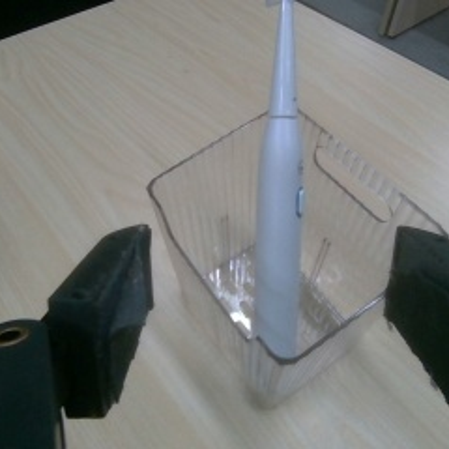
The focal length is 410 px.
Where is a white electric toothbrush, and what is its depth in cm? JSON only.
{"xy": [279, 216], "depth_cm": 20.6}
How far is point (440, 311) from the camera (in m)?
0.08
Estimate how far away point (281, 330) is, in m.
0.21
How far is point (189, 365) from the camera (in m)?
0.25
